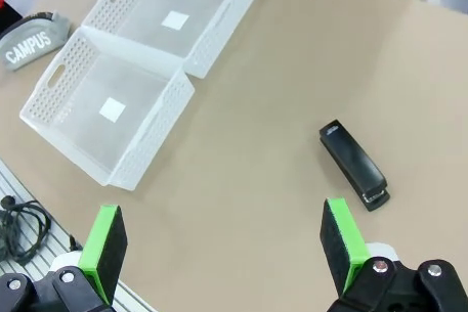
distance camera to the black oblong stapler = 40.2 centimetres
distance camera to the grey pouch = 78.8 centimetres
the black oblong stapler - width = 3.4 centimetres
